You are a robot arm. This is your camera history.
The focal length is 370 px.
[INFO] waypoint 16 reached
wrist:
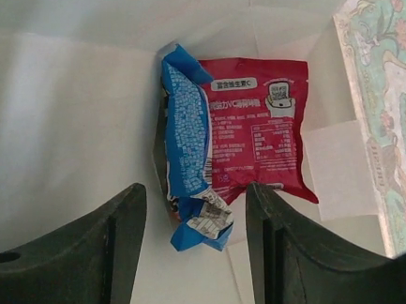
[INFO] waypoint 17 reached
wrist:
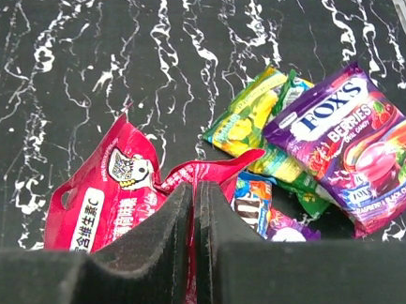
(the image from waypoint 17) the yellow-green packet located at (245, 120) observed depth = 43.8 cm.
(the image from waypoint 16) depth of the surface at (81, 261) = 7.3 cm.
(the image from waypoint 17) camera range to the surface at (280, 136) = 37.3 cm.
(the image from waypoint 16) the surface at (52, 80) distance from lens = 17.6 cm.
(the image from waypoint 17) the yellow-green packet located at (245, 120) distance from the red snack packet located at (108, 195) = 30.5 cm.
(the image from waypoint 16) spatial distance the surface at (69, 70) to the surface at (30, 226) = 7.9 cm.
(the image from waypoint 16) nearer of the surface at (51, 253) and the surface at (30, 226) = The surface at (51, 253).
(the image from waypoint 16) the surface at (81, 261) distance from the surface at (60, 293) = 1.1 cm.
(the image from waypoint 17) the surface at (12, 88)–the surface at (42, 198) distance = 15.7 cm.
